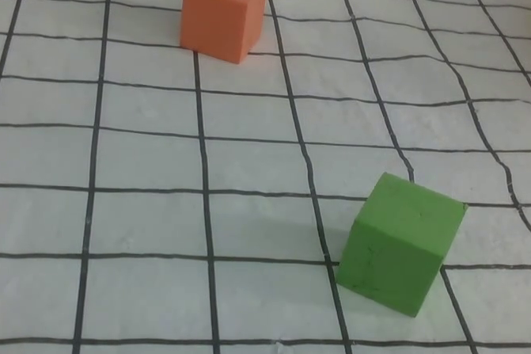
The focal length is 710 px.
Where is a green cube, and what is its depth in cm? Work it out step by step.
Location: (409, 218)
Endpoints: (372, 299), (423, 188)
Apparent span = √((423 - 372)² + (299 - 188)²) = 122 px
Actual span ≈ 4.7 cm
Distance = focal length × actual span / apparent span = 710 × 4.7 / 122 = 27.4 cm
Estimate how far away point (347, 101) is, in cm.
37.6
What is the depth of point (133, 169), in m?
0.314
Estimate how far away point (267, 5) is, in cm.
43.5
